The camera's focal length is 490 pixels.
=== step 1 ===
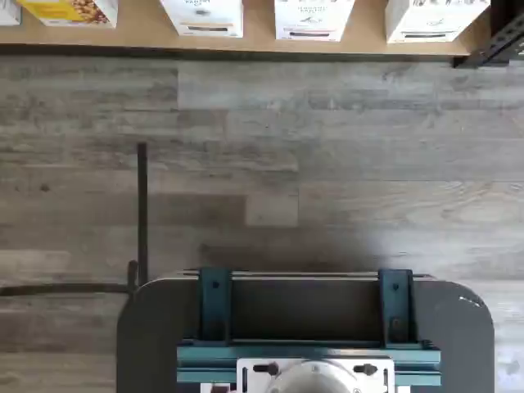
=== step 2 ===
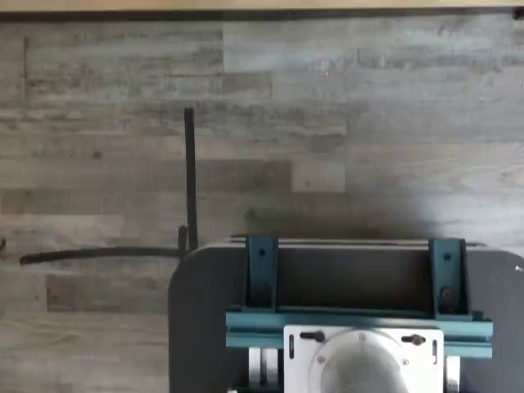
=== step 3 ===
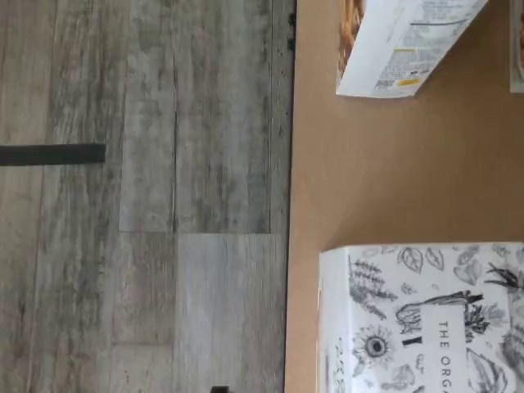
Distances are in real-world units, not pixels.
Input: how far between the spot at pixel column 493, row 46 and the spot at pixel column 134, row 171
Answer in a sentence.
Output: The actual distance between the spot at pixel column 493, row 46 and the spot at pixel column 134, row 171 is close to 31.2 cm.
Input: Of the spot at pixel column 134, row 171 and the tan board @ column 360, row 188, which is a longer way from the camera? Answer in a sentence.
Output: Looking at the spot at pixel column 134, row 171 and the tan board @ column 360, row 188, the one further back is the spot at pixel column 134, row 171.
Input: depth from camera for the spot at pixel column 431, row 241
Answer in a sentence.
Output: The range from the camera to the spot at pixel column 431, row 241 is 35.8 cm.
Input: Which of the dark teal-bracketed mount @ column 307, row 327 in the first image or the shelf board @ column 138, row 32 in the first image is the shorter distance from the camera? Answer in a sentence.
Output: Out of the dark teal-bracketed mount @ column 307, row 327 in the first image and the shelf board @ column 138, row 32 in the first image, closest to the camera is the dark teal-bracketed mount.
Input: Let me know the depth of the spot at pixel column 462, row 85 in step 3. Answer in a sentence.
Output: The spot at pixel column 462, row 85 in step 3 appears at a camera distance of 37.0 cm.
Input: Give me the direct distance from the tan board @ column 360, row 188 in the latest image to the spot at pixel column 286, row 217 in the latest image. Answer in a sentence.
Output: The real-world distance between the tan board @ column 360, row 188 in the latest image and the spot at pixel column 286, row 217 in the latest image is approximately 9.4 cm.
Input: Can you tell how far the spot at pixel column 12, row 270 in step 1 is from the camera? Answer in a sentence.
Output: The distance between the lens and the spot at pixel column 12, row 270 in step 1 is 100.3 cm.
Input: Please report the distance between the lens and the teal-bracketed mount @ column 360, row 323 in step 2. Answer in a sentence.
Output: The depth at the teal-bracketed mount @ column 360, row 323 in step 2 is 59.2 cm.
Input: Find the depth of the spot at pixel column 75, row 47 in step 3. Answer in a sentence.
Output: Measured from the camera, the spot at pixel column 75, row 47 in step 3 is 46.4 cm away.
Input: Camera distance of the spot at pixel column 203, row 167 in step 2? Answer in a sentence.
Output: The depth at the spot at pixel column 203, row 167 in step 2 is 100.7 cm.
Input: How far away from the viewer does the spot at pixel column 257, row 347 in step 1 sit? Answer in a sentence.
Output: The range from the camera to the spot at pixel column 257, row 347 in step 1 is 61.1 cm.
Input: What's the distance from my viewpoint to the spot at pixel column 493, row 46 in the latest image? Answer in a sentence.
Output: The spot at pixel column 493, row 46 in the latest image appears at a camera distance of 37.2 cm.
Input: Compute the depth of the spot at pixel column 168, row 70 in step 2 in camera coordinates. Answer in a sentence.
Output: The spot at pixel column 168, row 70 in step 2 is at a depth of 100.2 cm.
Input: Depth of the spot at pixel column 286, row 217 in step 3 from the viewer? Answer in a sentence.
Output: The z-distance from the camera to the spot at pixel column 286, row 217 in step 3 is 43.8 cm.
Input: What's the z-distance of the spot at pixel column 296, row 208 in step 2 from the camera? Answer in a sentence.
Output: From the lens, the spot at pixel column 296, row 208 in step 2 is about 98.9 cm away.
